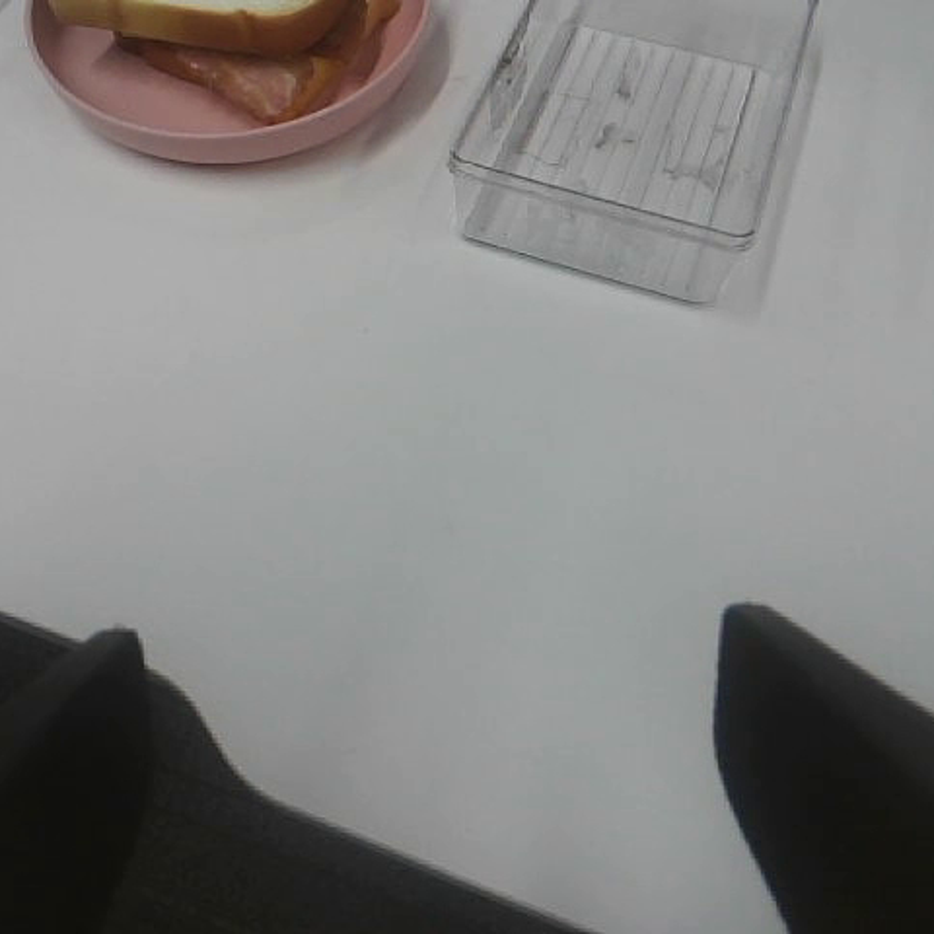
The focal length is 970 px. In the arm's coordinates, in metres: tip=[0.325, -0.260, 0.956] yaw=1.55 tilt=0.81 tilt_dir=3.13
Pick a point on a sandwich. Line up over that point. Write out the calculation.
Sandwich: at (234, 30)
Where the gripper would land: (404, 821)
Offset right in the image ≈ -0.082 m
Offset up in the image ≈ 0.347 m
Image right, in the arm's axes = (cos(yaw), sin(yaw)) = (cos(1.55), sin(1.55)) = (0.021, 1.000)
Image up, in the arm's axes = (-sin(yaw), cos(yaw)) = (-1.000, 0.021)
Move = offset right * image right + offset up * image up = -0.082 * (0.021, 1.000) + 0.347 * (-1.000, 0.021) = (-0.349, -0.075) m
New position = tip + move = (0.325, -0.260) + (-0.349, -0.075) = (-0.024, -0.335) m
Length of the move = sqrt((-0.349)^2 + (-0.075)^2) = 0.357 m
Lined up to begin with (within 0.02 m)? 0.357 >= 0.02, so no
